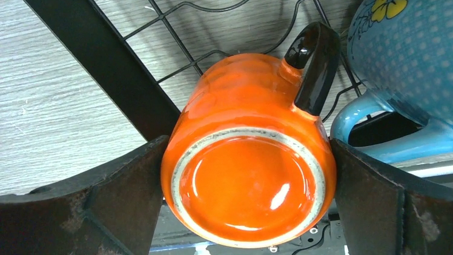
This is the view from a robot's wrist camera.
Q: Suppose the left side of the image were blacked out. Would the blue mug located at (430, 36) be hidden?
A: no
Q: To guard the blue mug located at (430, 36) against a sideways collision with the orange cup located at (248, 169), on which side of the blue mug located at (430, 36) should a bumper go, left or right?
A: left
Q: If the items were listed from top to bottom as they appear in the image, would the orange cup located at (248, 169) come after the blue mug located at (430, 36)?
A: yes
